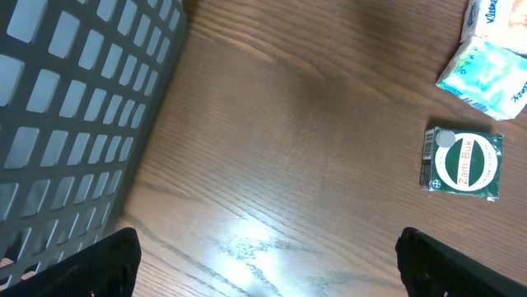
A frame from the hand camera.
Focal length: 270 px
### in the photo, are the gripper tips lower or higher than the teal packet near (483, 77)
In the photo, the gripper tips appear lower than the teal packet near (483, 77).

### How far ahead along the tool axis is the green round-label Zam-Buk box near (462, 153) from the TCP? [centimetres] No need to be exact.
I'd say 16 centimetres.

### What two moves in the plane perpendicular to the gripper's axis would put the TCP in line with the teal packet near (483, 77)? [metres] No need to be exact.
It's 0.21 metres right and 0.02 metres up.

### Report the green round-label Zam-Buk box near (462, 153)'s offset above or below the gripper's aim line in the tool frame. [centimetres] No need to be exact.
Move 4 centimetres down.

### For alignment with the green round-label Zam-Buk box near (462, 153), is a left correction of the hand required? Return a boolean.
false

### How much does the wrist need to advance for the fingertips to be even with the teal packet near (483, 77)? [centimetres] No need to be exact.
Roughly 19 centimetres.

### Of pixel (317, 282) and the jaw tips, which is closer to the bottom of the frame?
Pixel (317, 282) is closer to the bottom edge than the jaw tips.

